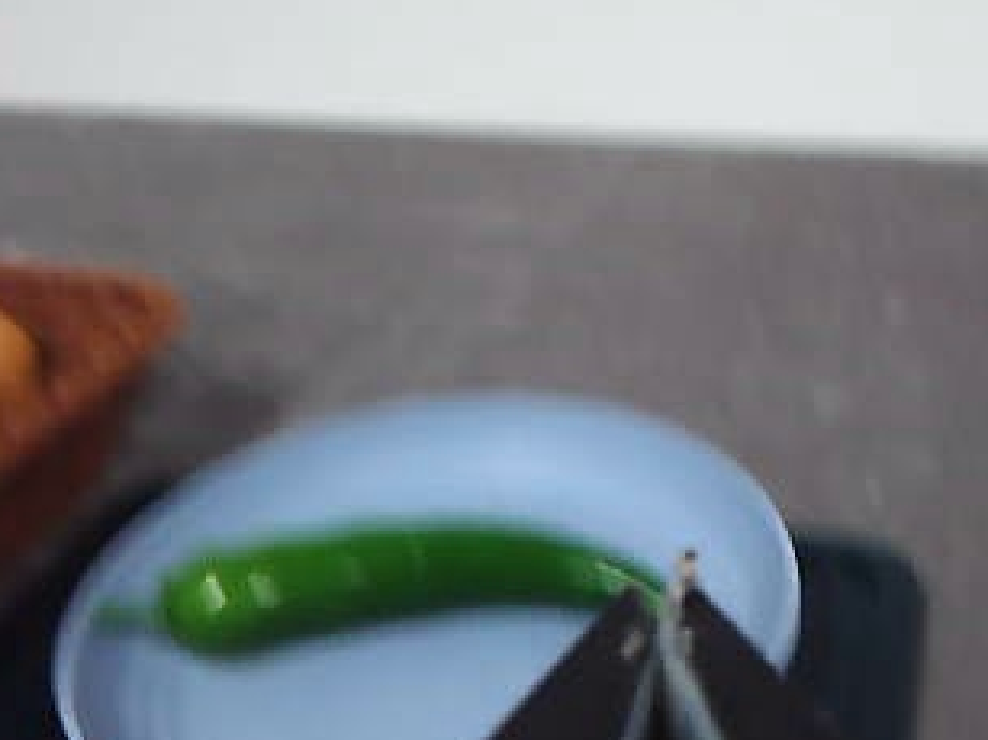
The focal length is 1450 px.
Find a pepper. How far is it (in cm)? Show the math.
Pixel: (316, 583)
Edge pixels: (107, 613), (605, 551)
Apparent size = √((605 - 107)² + (613 - 551)²) = 502 px
Physical size ≈ 13.7 cm
Depth = focal length · physical size / apparent size = 1450 · 13.7 / 502 = 39.6 cm
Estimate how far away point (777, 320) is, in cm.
59.3
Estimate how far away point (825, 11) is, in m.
0.73
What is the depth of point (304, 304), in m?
0.62
